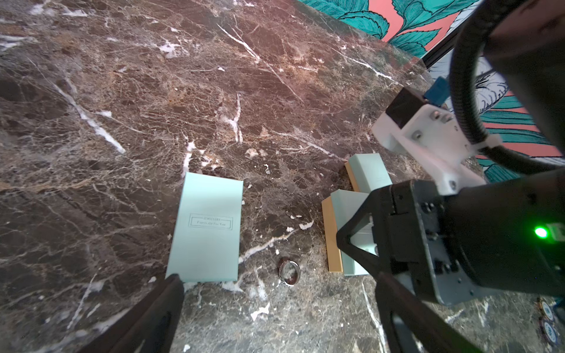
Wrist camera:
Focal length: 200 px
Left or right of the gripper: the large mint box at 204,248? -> Looks like left.
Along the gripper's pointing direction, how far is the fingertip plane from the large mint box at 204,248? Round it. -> Something like 5 centimetres.
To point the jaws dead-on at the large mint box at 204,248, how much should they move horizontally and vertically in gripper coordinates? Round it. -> Shift 6 centimetres left and 3 centimetres down.
